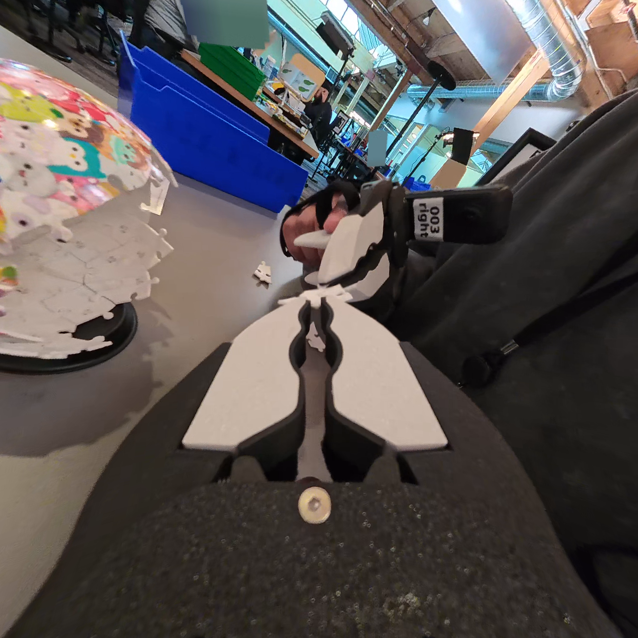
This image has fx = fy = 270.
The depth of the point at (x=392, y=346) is 9.3 centimetres.
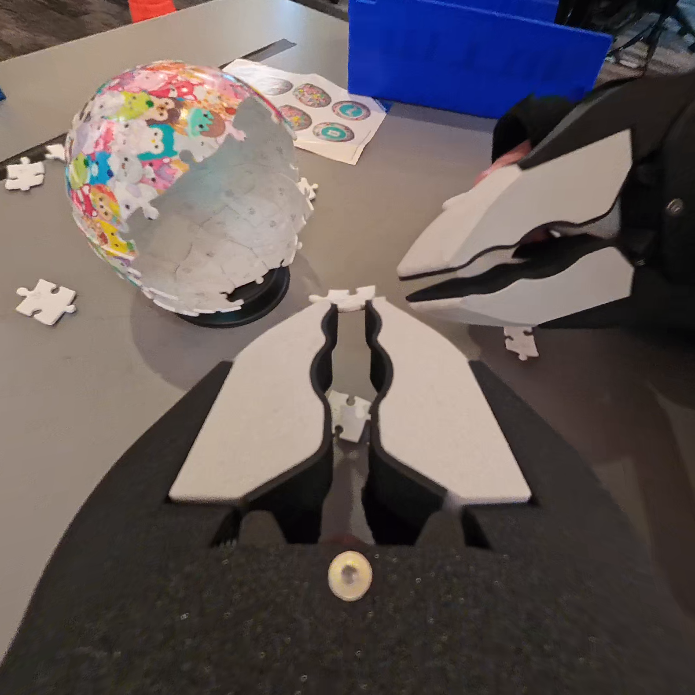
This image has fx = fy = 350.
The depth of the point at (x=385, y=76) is 40.2 centimetres.
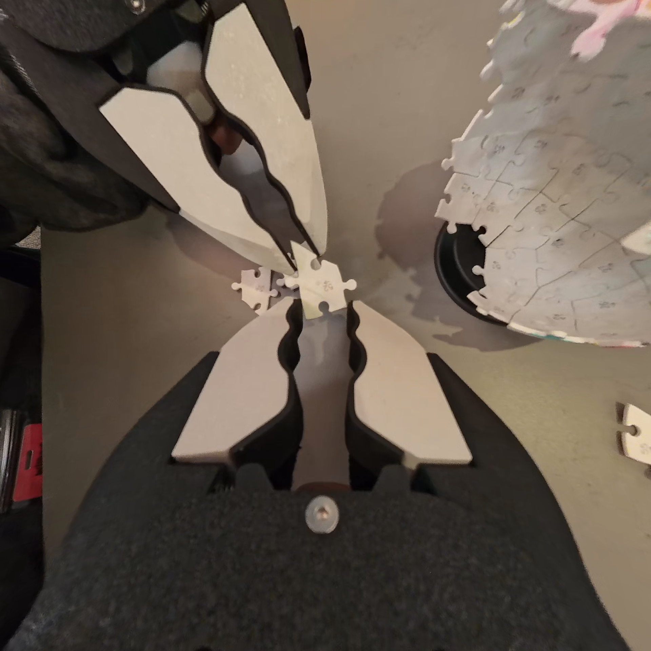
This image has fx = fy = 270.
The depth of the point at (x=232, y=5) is 9.8 centimetres.
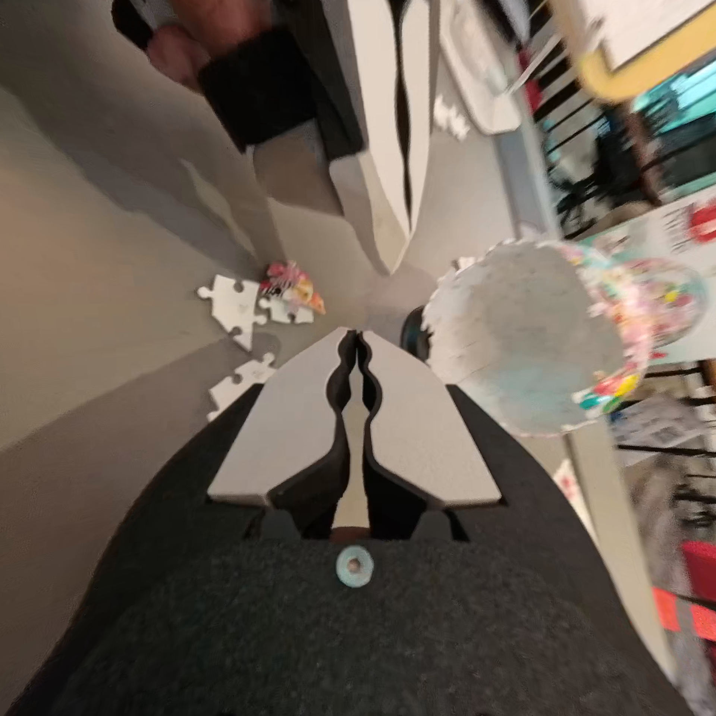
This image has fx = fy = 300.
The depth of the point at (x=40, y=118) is 13.0 centimetres.
